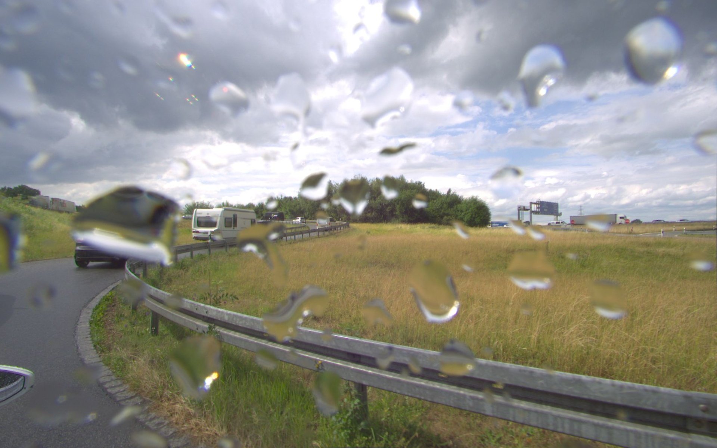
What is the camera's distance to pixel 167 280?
34.4 feet

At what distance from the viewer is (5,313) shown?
21.6 feet

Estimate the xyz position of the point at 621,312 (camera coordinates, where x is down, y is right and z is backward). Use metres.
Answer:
(1.68, 5.62, -7.86)

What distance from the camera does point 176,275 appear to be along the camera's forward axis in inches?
454

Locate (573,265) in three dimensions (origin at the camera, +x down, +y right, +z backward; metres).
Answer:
(1.75, 11.31, -19.29)

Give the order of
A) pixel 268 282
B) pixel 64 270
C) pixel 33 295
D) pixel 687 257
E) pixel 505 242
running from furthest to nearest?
1. pixel 505 242
2. pixel 687 257
3. pixel 64 270
4. pixel 268 282
5. pixel 33 295

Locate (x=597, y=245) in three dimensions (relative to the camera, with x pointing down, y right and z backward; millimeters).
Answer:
(1022, 17295, -26570)

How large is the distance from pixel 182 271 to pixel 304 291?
582 cm

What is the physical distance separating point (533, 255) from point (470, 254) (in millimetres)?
4214

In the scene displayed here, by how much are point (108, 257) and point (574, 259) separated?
23.0 metres

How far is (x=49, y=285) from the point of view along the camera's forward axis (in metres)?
9.47

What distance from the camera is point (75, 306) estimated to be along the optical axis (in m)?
7.38

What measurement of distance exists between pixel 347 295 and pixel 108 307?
5.06 meters

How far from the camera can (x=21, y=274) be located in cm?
1122

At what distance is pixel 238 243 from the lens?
22581 mm

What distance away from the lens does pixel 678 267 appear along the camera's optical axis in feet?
60.6

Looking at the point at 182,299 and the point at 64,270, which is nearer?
the point at 182,299

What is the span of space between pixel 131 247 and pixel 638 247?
29.6 meters

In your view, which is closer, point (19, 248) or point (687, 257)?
point (19, 248)

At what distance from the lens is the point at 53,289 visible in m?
9.15

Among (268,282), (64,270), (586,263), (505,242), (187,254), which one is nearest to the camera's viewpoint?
(268,282)

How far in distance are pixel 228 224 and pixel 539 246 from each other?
869 inches

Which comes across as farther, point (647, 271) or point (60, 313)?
point (647, 271)
